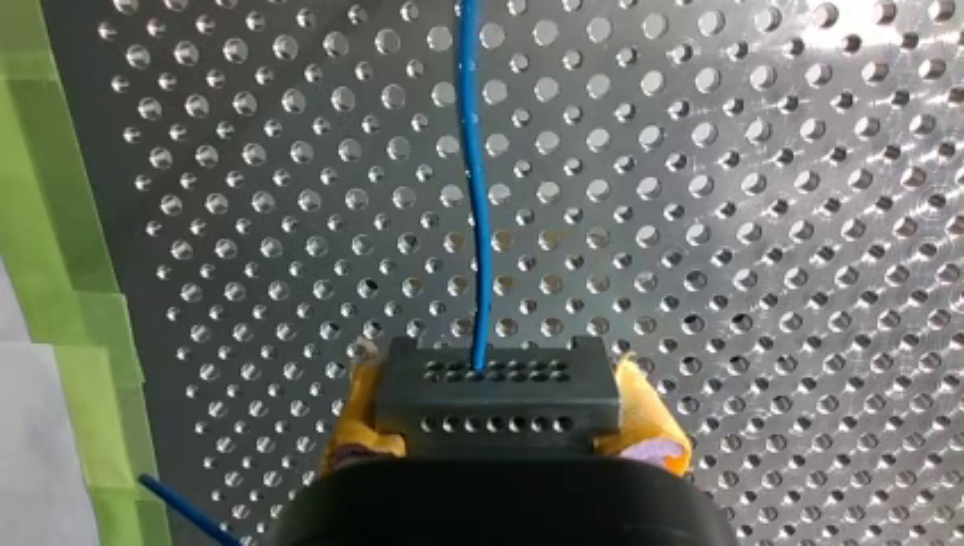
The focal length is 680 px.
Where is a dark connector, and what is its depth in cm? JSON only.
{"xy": [496, 385], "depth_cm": 12.7}
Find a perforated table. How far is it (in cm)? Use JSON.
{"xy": [740, 228], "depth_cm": 27.8}
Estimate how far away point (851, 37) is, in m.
0.25
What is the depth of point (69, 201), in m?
0.29
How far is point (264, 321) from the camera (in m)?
0.31
